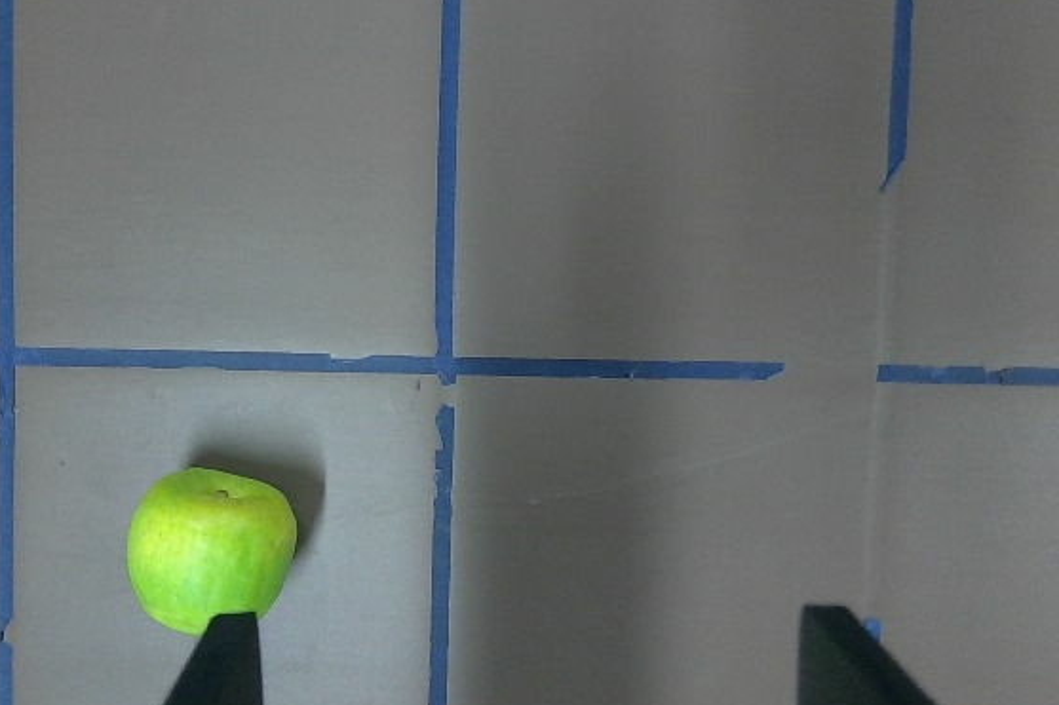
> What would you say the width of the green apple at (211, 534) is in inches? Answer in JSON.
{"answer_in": 3.1}
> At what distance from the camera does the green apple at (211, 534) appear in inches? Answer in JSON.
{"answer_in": 16.4}
